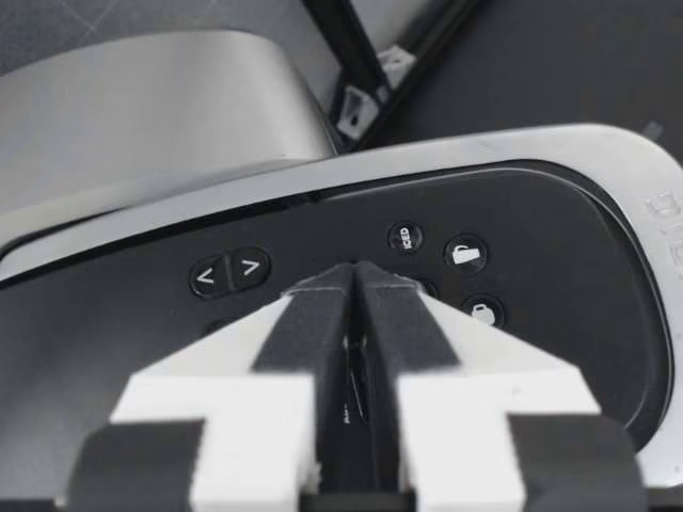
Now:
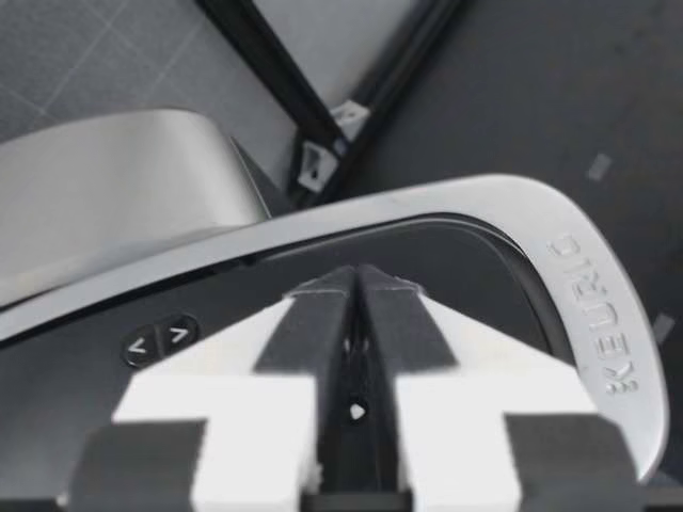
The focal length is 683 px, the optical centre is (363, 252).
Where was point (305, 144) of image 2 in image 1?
[348, 88]
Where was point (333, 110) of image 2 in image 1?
[379, 54]
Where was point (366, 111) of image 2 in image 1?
[412, 58]
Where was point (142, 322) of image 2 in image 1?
[211, 251]
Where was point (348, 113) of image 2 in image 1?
[393, 59]
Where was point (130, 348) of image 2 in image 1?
[198, 277]
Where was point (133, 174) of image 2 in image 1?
[196, 97]
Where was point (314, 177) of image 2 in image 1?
[353, 124]
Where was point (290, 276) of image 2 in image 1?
[369, 216]
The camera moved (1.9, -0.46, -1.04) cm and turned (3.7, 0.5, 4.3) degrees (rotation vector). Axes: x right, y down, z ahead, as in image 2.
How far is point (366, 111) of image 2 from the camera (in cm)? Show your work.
Same point in image 1: (412, 58)
Lens distortion: small
With the camera's turn undone = (412, 58) rotated by (-3.7, -0.5, -4.3) degrees = (392, 102)
Disparity in x = 392 - 366 = 26 px
Pixels from centre = 392 - 363 = 29 px
Depth = (focal length · move right - pixels from centre · move ahead) / disparity = (683 · 1.9 - 29 · (-1.04)) / 26 = (1297.7 - (-30.16)) / 26 = 1327.86 / 26 = 51.1 cm
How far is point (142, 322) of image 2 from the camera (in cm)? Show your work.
Same point in image 1: (211, 251)
Lens distortion: small
With the camera's turn undone = (211, 251) rotated by (-3.7, -0.5, -4.3) degrees = (206, 307)
Disparity in x = 206 - 142 = 64 px
Pixels from centre = 206 - 363 = -157 px
Depth = (focal length · move right - pixels from centre · move ahead) / disparity = (683 · 1.9 - (-157) · (-1.04)) / 64 = (1297.7 - 163.28) / 64 = 1134.42 / 64 = 17.7 cm
